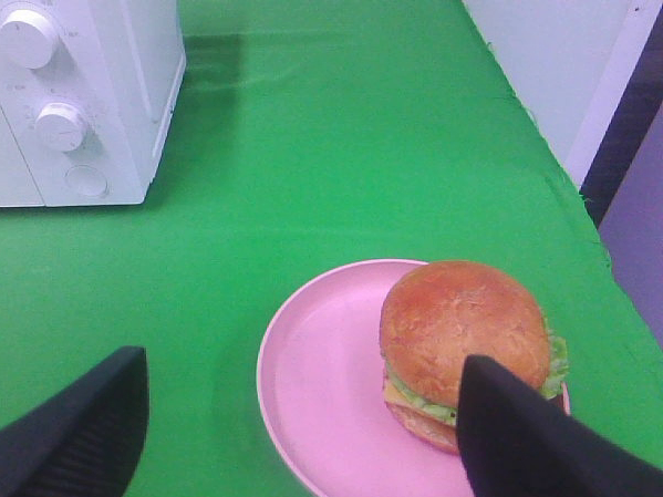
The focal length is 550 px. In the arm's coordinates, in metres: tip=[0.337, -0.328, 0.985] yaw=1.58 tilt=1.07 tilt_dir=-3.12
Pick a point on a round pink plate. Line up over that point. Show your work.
Round pink plate: pixel (320, 411)
Going straight down, the gripper lands: below the image
Error right in the image ≈ 0.013 m
Error up in the image ≈ 0.105 m
Image right, in the arm's axes = (cos(yaw), sin(yaw)) = (cos(1.58), sin(1.58)) = (-0.009, 1.000)
Image up, in the arm's axes = (-sin(yaw), cos(yaw)) = (-1.000, -0.009)
Move = error right × image right + error up × image up = 0.013 × (-0.009, 1.000) + 0.105 × (-1.000, -0.009) = (-0.105, 0.012) m
Goal = tip + move = (0.337, -0.328) + (-0.105, 0.012) = (0.232, -0.316) m
Length of the move = √((-0.105)² + 0.012²) = 0.106 m
Lined up before moving (within 0.02 m)? 0.106 ≥ 0.02, so no
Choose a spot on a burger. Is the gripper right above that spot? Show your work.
Burger: pixel (464, 338)
Going straight down, the gripper lands: below the image
Error right in the image ≈ 0.093 m
Error up in the image ≈ 0.111 m
Image right, in the arm's axes = (cos(yaw), sin(yaw)) = (cos(1.58), sin(1.58)) = (-0.009, 1.000)
Image up, in the arm's axes = (-sin(yaw), cos(yaw)) = (-1.000, -0.009)
Move = error right × image right + error up × image up = 0.093 × (-0.009, 1.000) + 0.111 × (-1.000, -0.009) = (-0.112, 0.092) m
Goal = tip + move = (0.337, -0.328) + (-0.112, 0.092) = (0.225, -0.236) m
Length of the move = √((-0.112)² + 0.092²) = 0.145 m
Lined up (within 0.02 m)? 0.145 ≥ 0.02, so no
